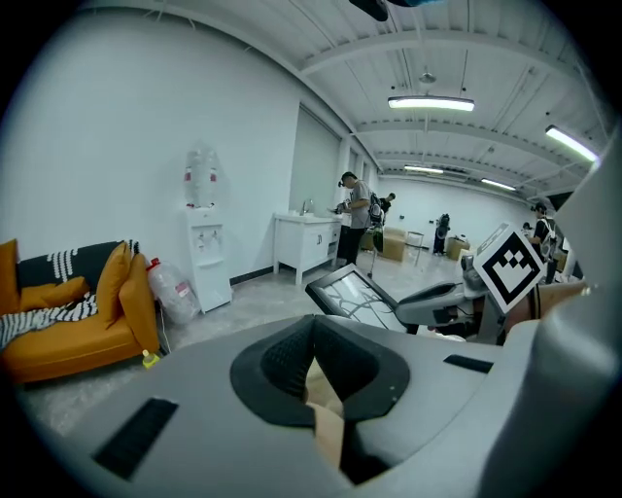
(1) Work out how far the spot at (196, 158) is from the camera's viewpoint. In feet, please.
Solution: 2.8
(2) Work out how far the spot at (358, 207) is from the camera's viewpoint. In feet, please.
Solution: 6.6
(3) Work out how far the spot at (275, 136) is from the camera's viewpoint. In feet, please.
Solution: 5.2
